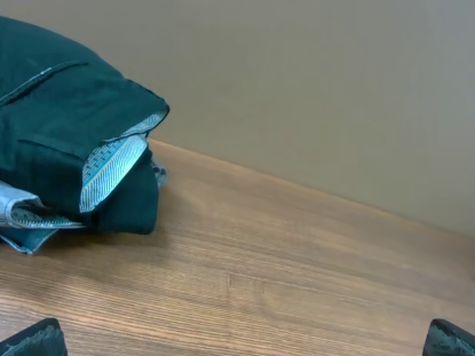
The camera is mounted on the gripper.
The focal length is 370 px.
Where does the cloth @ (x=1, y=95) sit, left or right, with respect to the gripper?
Left

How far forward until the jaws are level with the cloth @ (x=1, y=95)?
23.8 centimeters

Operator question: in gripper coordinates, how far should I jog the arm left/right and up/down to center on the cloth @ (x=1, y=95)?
Left 20.0 centimeters / up 2.2 centimeters

